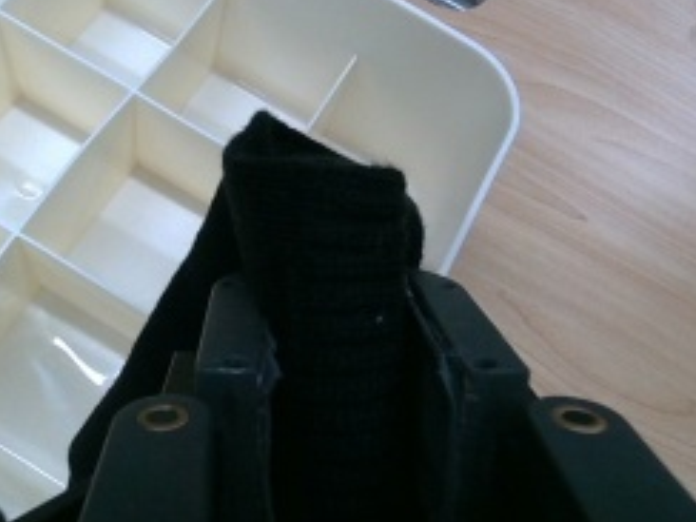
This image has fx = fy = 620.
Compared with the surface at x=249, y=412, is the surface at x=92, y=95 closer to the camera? No
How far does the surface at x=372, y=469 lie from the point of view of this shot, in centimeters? 8.4
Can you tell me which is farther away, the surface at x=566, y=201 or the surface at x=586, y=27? surface at x=586, y=27
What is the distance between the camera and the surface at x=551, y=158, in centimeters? 31.0
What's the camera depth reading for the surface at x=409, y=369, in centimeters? 8.9
